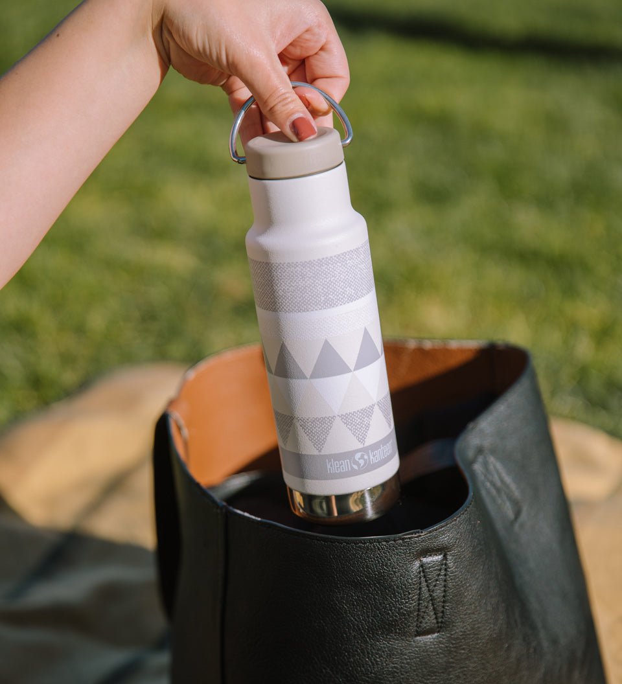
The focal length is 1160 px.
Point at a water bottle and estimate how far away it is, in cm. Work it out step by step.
Location: (319, 326)
Opposite edges: (302, 83), (350, 521)
Apparent size = sqrt((350 - 302)**2 + (521 - 83)**2) = 441 px
Physical size ~ 25.5 cm
Distance = focal length * physical size / apparent size = 1160 * 25.5 / 441 = 67.1 cm
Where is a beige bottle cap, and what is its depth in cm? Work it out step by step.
Location: (293, 155)
Opposite edges: (246, 160), (343, 149)
Apparent size = sqrt((343 - 246)**2 + (160 - 149)**2) = 98 px
Physical size ~ 5.4 cm
Distance = focal length * physical size / apparent size = 1160 * 5.4 / 98 = 63.9 cm
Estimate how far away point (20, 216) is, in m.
0.71
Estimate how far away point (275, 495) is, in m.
0.85
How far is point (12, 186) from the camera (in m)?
0.70
